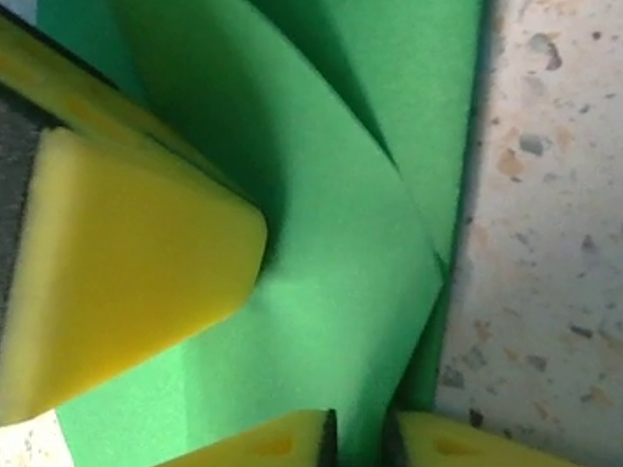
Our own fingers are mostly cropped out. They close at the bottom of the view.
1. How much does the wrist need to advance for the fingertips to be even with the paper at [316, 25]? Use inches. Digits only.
0.9
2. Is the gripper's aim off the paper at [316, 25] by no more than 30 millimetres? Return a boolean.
False
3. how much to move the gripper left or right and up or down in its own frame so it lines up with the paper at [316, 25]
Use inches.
0.3 to the left, 2.0 up
